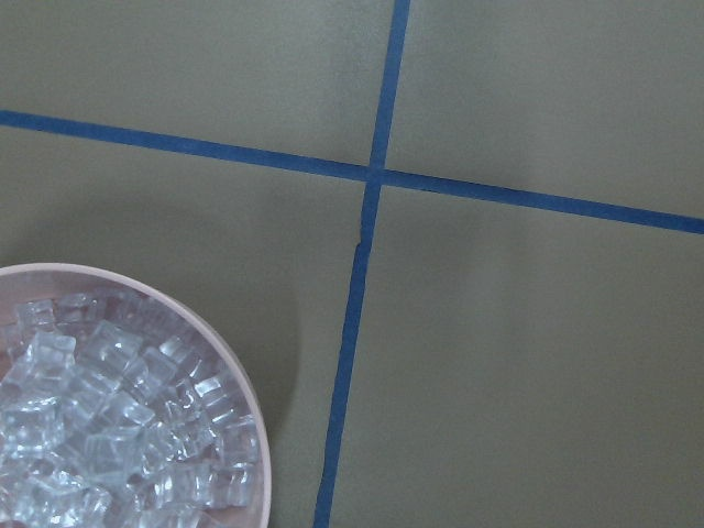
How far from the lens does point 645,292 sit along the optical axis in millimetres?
335

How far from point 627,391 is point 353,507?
195mm

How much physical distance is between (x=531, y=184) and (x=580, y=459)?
0.184m

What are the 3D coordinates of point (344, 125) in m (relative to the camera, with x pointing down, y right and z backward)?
(-0.089, -0.006, -0.330)

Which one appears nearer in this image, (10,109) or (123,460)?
(123,460)

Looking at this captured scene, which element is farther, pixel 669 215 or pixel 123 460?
pixel 669 215

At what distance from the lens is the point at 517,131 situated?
332mm

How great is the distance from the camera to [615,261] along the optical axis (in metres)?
0.334

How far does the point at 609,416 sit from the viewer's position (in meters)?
0.334

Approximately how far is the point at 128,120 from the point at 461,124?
0.706ft

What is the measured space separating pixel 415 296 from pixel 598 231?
128 millimetres

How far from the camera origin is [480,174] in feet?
1.089

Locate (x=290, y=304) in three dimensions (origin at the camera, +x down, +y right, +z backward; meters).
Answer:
(0.027, -0.040, -0.329)

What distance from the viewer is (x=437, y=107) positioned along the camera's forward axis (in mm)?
331

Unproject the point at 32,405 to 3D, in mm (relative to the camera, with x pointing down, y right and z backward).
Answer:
(76, -171, -270)

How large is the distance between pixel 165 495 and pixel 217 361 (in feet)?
0.261

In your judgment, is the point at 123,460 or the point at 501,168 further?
the point at 501,168

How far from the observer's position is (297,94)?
329 mm

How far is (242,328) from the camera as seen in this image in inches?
12.93

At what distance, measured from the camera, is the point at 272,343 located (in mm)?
329

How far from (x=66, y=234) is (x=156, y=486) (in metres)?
0.167
